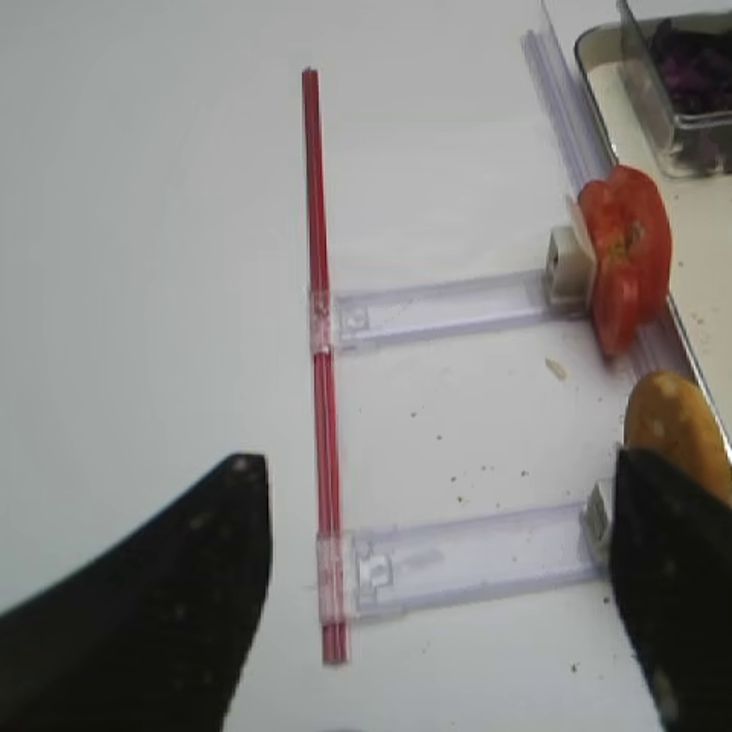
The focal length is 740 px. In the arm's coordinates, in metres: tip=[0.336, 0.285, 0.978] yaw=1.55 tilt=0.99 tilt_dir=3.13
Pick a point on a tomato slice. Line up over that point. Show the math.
Tomato slice: at (615, 304)
Going straight down, the gripper lands at: (447, 719)
Gap right in the picture ≈ 0.083 m
Gap up in the picture ≈ 0.171 m
Picture right, in the arm's axes = (cos(yaw), sin(yaw)) = (cos(1.55), sin(1.55)) = (0.021, 1.000)
Picture up, in the arm's axes = (-sin(yaw), cos(yaw)) = (-1.000, 0.021)
Move = gap right * picture right + gap up * picture up = 0.083 * (0.021, 1.000) + 0.171 * (-1.000, 0.021) = (-0.169, 0.087) m
Goal = tip + move = (0.336, 0.285) + (-0.169, 0.087) = (0.167, 0.372) m
Distance to move = sqrt((-0.169)^2 + 0.087^2) = 0.190 m
Already lined up (within 0.02 m)? 0.190 >= 0.02, so no
